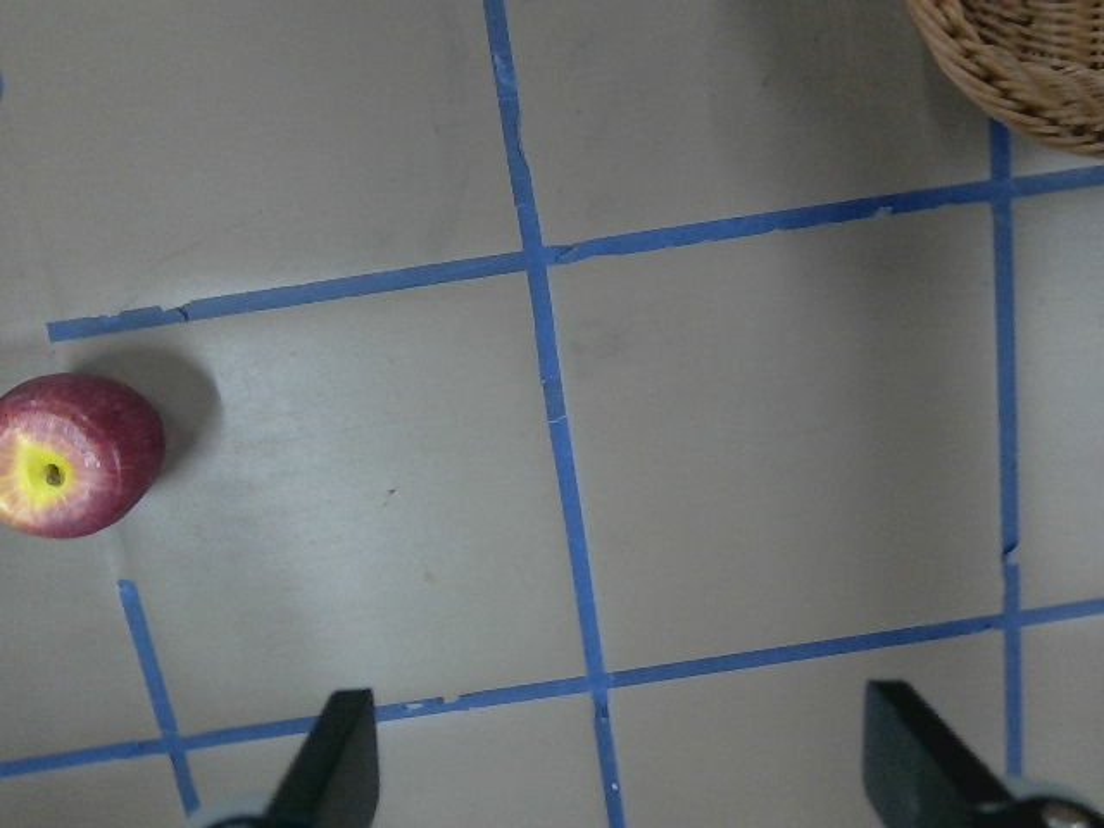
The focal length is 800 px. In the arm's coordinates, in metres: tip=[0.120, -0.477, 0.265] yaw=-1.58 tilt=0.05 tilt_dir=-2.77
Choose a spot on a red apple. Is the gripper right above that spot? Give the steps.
Red apple: at (81, 439)
Where the gripper would land: (569, 445)
Offset right in the picture: about -0.218 m
Offset up in the picture: about 0.022 m
Picture right, in the arm's axes = (cos(yaw), sin(yaw)) = (cos(-1.58), sin(-1.58)) = (-0.009, -1.000)
Picture up, in the arm's axes = (-sin(yaw), cos(yaw)) = (1.000, -0.009)
Move = offset right * picture right + offset up * picture up = -0.218 * (-0.009, -1.000) + 0.022 * (1.000, -0.009) = (0.024, 0.218) m
New position = tip + move = (0.120, -0.477) + (0.024, 0.218) = (0.144, -0.259) m
Distance to move = sqrt(0.024^2 + 0.218^2) = 0.219 m
Lined up (within 0.02 m)? 0.219 >= 0.02, so no
